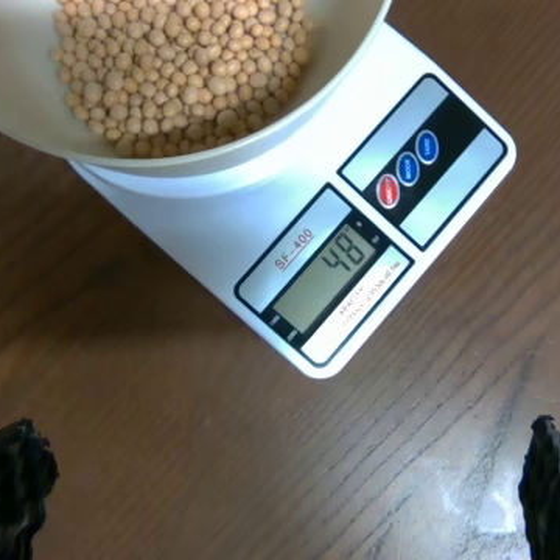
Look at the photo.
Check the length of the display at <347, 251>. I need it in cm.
5.2 cm.

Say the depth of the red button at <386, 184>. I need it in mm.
242 mm.

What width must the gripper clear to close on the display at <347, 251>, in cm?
1.9 cm.

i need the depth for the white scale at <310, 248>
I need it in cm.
23.7 cm.

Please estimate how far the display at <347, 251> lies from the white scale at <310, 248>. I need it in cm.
1.8 cm.

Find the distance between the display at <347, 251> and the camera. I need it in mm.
238 mm.

